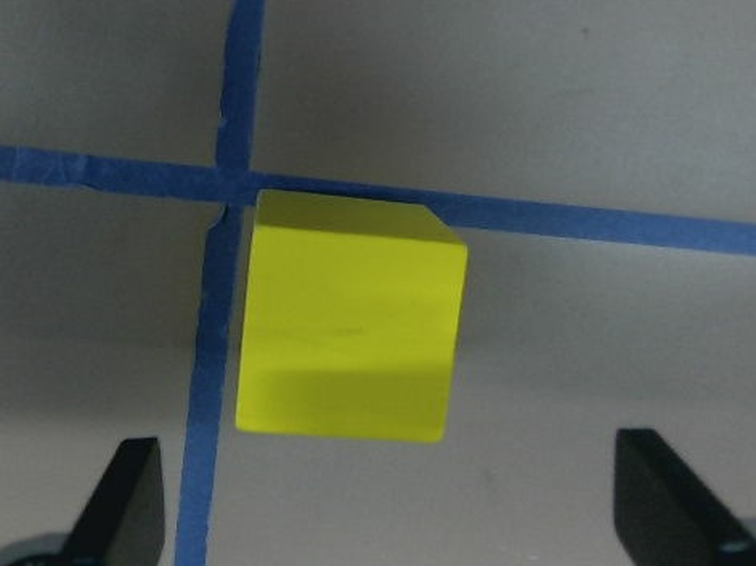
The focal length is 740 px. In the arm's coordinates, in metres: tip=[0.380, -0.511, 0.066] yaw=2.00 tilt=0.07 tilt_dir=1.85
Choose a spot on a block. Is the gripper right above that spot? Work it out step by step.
Block: at (353, 318)
Where the gripper would land: (374, 420)
Error right in the image ~ -0.004 m
Error up in the image ~ 0.024 m
Image right, in the arm's axes = (cos(yaw), sin(yaw)) = (cos(2.00), sin(2.00)) = (-0.416, 0.909)
Image up, in the arm's axes = (-sin(yaw), cos(yaw)) = (-0.909, -0.416)
Move = error right * image right + error up * image up = -0.004 * (-0.416, 0.909) + 0.024 * (-0.909, -0.416) = (-0.020, -0.014) m
Target = tip + move = (0.380, -0.511) + (-0.020, -0.014) = (0.360, -0.525) m
Length of the move = sqrt((-0.020)**2 + (-0.014)**2) = 0.024 m
Lined up (within 0.02 m)? 0.024 >= 0.02, so no
